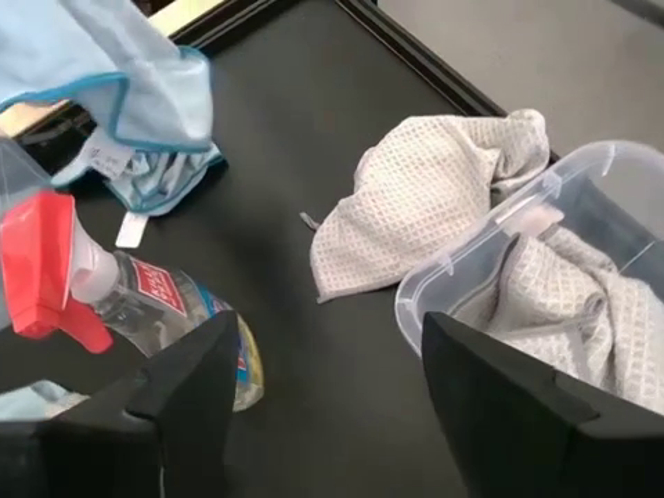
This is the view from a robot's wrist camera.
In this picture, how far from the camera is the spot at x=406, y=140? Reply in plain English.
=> In this image, the depth of the spot at x=406, y=140 is roughly 45.1 centimeters.
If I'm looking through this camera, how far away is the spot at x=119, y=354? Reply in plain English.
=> Looking through the camera, the spot at x=119, y=354 is about 46.7 centimeters away.
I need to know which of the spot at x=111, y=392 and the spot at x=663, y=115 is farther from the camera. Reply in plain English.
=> Of the spot at x=111, y=392 and the spot at x=663, y=115, the more remote from the camera is the spot at x=663, y=115.
